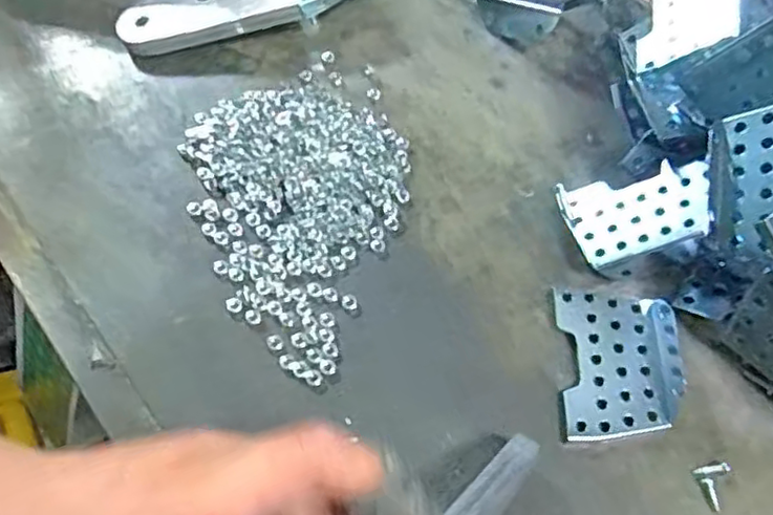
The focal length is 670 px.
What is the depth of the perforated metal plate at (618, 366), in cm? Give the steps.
Opposite edges: (616, 294), (616, 440)
Physical size: about 6.4 cm
Size in pixels = 440 - 294 = 146 px
Distance = focal length * physical size / size in pixels = 670 * 6.4 / 146 = 29.4 cm
